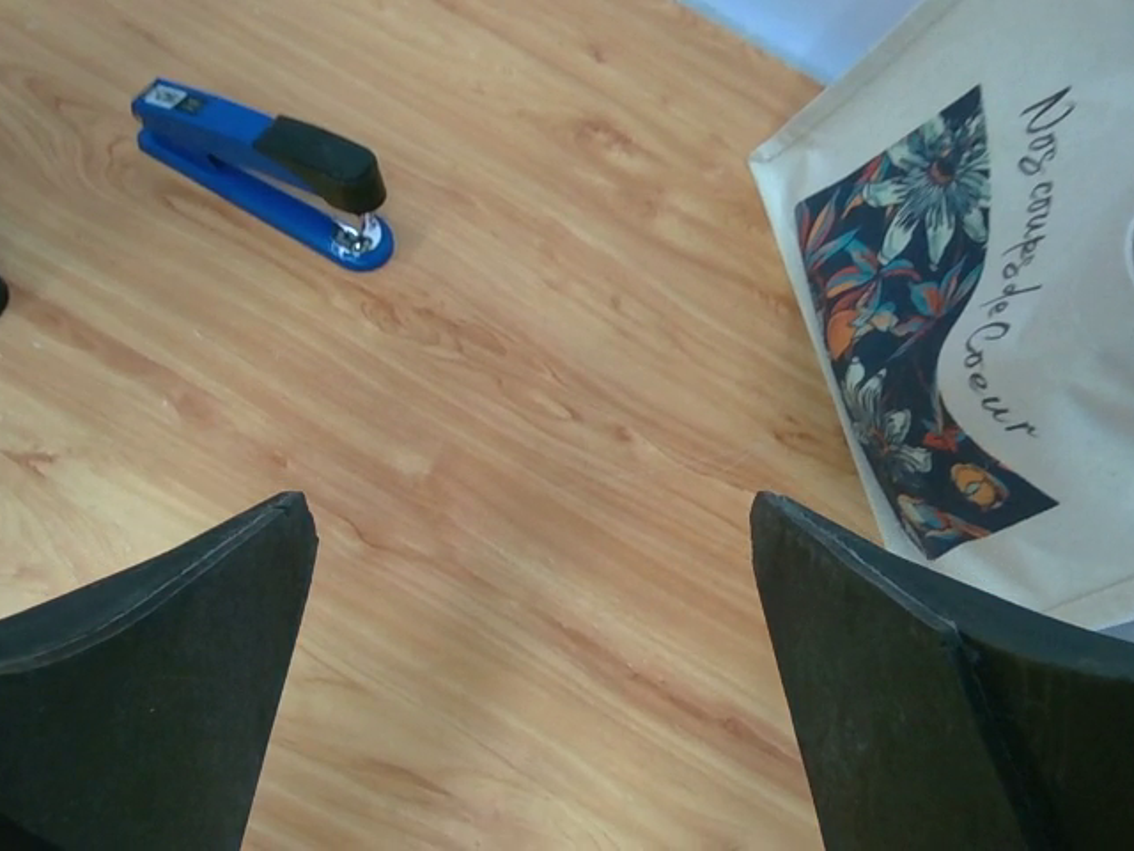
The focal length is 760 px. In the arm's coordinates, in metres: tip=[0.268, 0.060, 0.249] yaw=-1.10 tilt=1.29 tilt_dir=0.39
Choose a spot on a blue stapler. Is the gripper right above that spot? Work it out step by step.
Blue stapler: pixel (238, 149)
Where the gripper would land: (412, 649)
Offset right in the image ≈ -0.107 m
Offset up in the image ≈ 0.238 m
Image right, in the arm's axes = (cos(yaw), sin(yaw)) = (cos(-1.10), sin(-1.10)) = (0.454, -0.891)
Image up, in the arm's axes = (-sin(yaw), cos(yaw)) = (0.891, 0.454)
Move = offset right × image right + offset up × image up = -0.107 × (0.454, -0.891) + 0.238 × (0.891, 0.454) = (0.163, 0.203) m
New position = tip + move = (0.268, 0.060) + (0.163, 0.203) = (0.431, 0.263) m
Length of the move = √(0.163² + 0.203²) = 0.260 m
Lined up (within 0.02 m)? 0.260 ≥ 0.02, so no
